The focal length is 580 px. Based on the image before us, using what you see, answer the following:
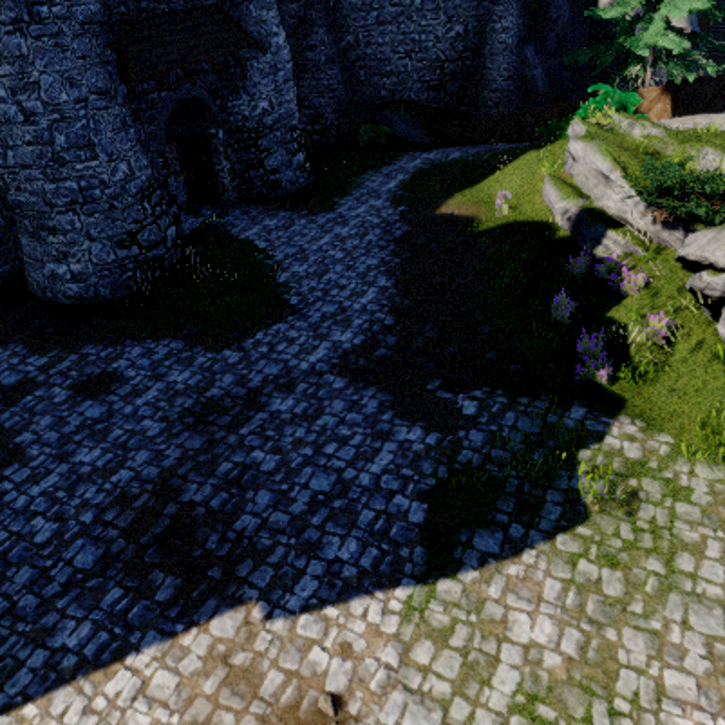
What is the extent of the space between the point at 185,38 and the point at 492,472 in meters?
15.0

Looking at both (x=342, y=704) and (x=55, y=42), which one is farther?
(x=55, y=42)

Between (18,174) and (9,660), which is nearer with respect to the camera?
(9,660)

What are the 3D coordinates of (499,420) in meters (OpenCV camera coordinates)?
(2.46, 1.05, 10.96)

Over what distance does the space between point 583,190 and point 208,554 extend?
14.9 m

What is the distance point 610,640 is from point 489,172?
1777 cm

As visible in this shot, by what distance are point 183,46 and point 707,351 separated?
15534 mm

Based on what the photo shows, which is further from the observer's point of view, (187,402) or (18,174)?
(18,174)

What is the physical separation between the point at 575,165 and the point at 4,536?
58.5 feet

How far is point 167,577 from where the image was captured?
8399mm

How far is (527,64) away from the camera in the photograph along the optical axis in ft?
86.2

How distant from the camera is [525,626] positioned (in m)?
7.77

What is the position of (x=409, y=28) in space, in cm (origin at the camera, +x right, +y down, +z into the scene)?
(199, -1514, 2617)

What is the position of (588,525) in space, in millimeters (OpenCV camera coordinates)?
(3313, 2419, 9037)

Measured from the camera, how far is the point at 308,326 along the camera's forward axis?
1427cm

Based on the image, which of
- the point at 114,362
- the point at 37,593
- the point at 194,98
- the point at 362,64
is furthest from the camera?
the point at 362,64

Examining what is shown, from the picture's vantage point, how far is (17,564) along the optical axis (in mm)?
8888

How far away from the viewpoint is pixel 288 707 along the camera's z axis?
6.92 m

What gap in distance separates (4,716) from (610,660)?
7492 millimetres

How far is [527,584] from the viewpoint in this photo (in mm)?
8245

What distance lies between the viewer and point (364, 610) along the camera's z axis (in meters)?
7.92

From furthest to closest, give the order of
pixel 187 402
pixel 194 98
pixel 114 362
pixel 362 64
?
pixel 362 64 → pixel 194 98 → pixel 114 362 → pixel 187 402

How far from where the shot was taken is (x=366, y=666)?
733 centimetres
